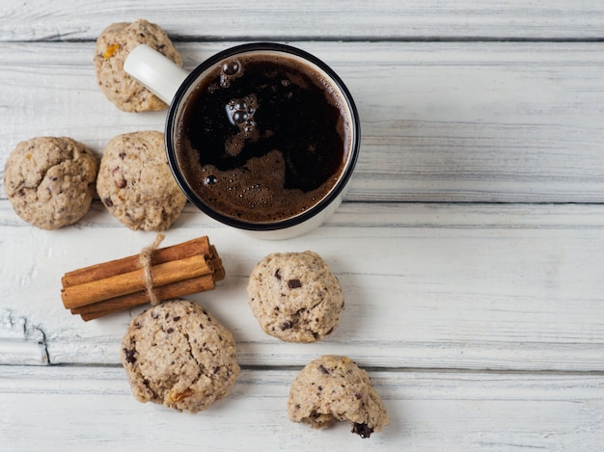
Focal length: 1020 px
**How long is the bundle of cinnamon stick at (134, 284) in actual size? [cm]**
8.0 cm, roughly.

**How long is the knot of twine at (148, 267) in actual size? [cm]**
3.4 cm, roughly.

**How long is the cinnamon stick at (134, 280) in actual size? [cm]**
7.4 cm, roughly.

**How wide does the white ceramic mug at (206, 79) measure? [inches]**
Just about 3.3 in.

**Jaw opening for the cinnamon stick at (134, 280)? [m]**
My estimate is 0.010 m.

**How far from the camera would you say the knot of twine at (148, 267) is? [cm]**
49.7 cm from the camera.

